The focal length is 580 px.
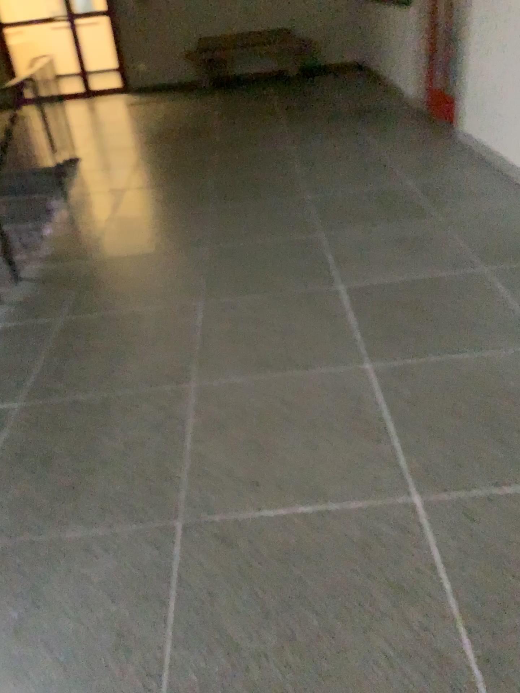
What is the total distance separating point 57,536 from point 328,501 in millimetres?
800

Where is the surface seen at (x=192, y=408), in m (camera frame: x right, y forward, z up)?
(-0.25, 2.15, -0.26)

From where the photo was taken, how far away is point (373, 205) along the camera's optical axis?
146 inches

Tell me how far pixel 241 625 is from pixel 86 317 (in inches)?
72.1

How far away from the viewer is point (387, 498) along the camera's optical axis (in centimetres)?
170

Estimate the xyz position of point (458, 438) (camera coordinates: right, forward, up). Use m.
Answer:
(0.64, 1.88, -0.32)

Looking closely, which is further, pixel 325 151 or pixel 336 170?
pixel 325 151

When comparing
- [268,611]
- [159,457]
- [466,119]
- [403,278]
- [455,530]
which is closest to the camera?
[268,611]

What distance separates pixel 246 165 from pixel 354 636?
4.00m

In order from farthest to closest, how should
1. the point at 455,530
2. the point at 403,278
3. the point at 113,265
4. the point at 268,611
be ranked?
the point at 113,265, the point at 403,278, the point at 455,530, the point at 268,611

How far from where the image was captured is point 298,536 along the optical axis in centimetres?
162

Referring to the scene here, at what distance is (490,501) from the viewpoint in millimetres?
1653

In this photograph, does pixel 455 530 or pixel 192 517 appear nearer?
pixel 455 530

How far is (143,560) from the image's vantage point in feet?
5.26

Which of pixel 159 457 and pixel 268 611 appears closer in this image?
pixel 268 611

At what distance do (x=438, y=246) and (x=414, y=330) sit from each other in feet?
2.84

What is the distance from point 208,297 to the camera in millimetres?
2883

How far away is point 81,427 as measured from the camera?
6.97 feet

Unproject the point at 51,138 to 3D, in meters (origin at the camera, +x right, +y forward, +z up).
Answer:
(-1.54, 4.34, 1.50)

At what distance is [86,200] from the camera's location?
4324mm

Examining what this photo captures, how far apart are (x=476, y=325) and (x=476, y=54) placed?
297 centimetres

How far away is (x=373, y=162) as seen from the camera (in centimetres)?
447

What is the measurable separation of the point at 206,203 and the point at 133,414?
229 centimetres
